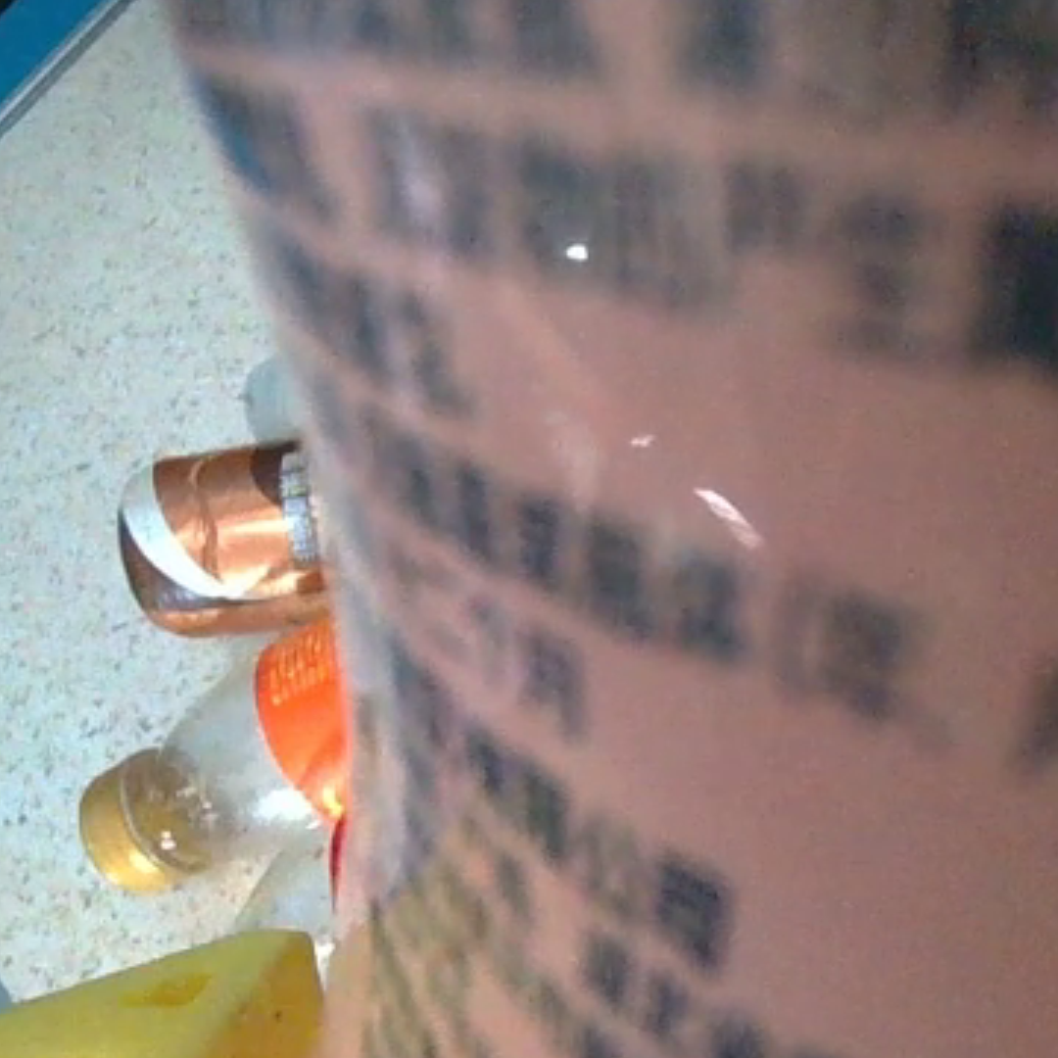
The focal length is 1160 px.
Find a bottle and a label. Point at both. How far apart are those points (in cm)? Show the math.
Bottle: at (218, 530), depth ≈ 33.8 cm
Label: at (295, 674), depth ≈ 30.8 cm
Difference across the image ≈ 5.1 cm
Depth difference = 33.8 − 30.8 = 3.0 cm
Distance = √(difference across the image² + depth difference²) = √(5.1² + 3.0²) = 5.9 cm
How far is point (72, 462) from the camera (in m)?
0.451
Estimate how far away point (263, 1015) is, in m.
0.074
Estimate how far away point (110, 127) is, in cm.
53.2
